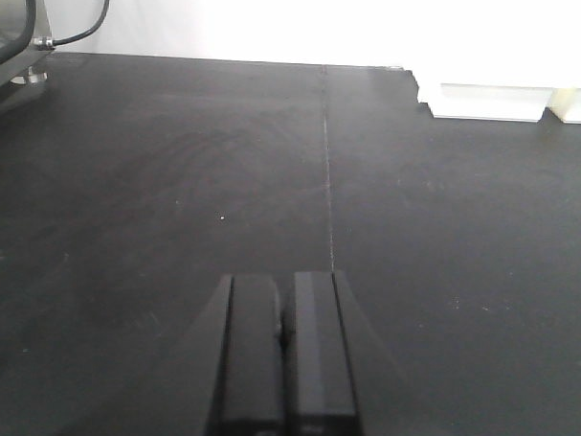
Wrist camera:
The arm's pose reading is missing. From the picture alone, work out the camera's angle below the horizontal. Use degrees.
36 deg
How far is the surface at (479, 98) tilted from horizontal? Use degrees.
79 deg
